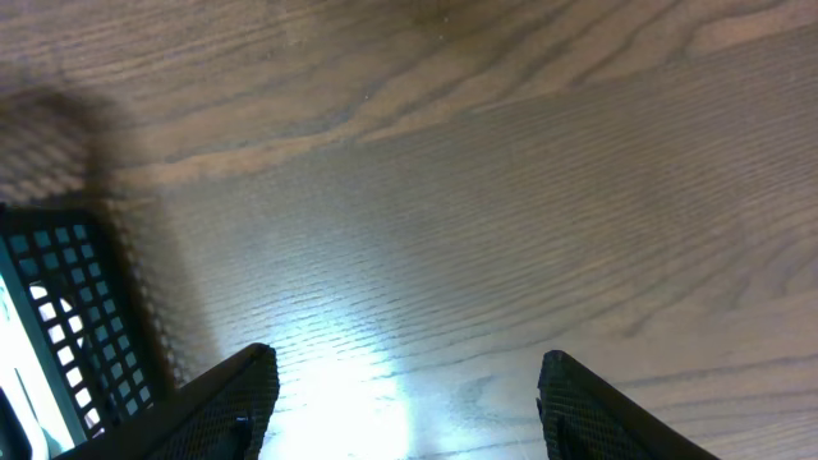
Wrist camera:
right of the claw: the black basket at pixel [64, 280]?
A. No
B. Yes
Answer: A. No
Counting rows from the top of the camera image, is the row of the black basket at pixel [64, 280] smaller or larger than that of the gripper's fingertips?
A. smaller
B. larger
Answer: A. smaller
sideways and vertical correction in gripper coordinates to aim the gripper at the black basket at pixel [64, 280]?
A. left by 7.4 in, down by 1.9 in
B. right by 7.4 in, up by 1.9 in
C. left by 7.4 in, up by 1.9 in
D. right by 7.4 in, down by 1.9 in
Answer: A. left by 7.4 in, down by 1.9 in
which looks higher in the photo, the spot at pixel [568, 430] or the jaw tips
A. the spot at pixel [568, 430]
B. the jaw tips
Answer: B. the jaw tips
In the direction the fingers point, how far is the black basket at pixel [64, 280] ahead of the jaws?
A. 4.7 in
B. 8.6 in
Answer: A. 4.7 in
